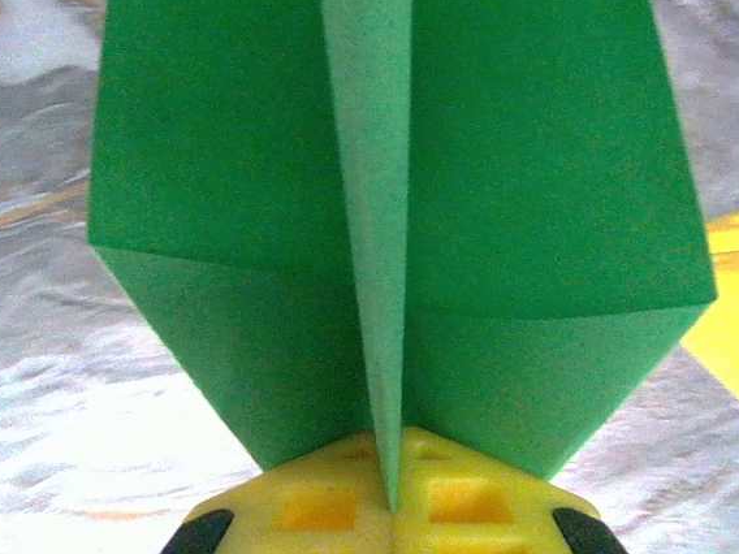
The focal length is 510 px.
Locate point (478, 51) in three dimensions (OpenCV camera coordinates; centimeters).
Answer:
(1.6, -3.2, 7.2)

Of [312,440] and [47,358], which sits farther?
[47,358]

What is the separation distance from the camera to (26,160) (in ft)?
0.35

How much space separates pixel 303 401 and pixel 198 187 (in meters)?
0.04

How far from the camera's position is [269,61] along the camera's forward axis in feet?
0.24

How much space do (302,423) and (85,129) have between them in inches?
3.16

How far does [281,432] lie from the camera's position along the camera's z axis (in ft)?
0.26

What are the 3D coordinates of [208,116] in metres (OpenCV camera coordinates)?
(-0.023, -0.023, 0.074)

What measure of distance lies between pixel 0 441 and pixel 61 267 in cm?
4.4

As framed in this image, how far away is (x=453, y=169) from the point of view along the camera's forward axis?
0.238ft

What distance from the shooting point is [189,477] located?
0.14 meters

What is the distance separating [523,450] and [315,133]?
5.6 centimetres

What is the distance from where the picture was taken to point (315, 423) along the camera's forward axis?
78 mm

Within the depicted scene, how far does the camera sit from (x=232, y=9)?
0.242ft

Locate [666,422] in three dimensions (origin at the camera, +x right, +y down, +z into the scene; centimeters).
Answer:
(12.1, 5.9, 20.5)

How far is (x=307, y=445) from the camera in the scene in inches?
3.14

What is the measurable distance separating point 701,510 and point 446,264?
0.776 ft

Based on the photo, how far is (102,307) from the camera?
0.393 feet

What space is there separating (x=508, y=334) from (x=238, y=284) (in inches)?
1.52

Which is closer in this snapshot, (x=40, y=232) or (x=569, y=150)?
(x=569, y=150)

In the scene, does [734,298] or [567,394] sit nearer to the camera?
[567,394]
